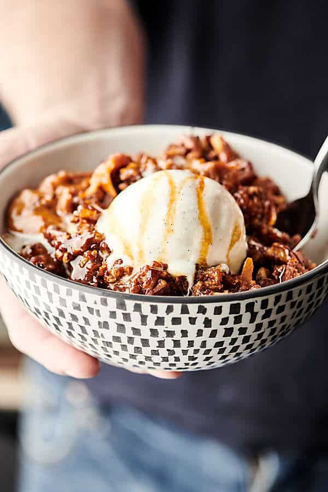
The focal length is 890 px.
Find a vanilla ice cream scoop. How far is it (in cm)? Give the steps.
Location: (175, 224)
Edge pixels: (98, 220), (244, 228)
Size in pixels = √((244 − 98)² + (228 − 220)²) = 146 px
Real size ≈ 6.2 cm
Depth = focal length × real size / size in pixels = 890 × 6.2 / 146 = 37.8 cm
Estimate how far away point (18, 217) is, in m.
0.416
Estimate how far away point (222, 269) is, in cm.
36.9
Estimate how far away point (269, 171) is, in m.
0.468
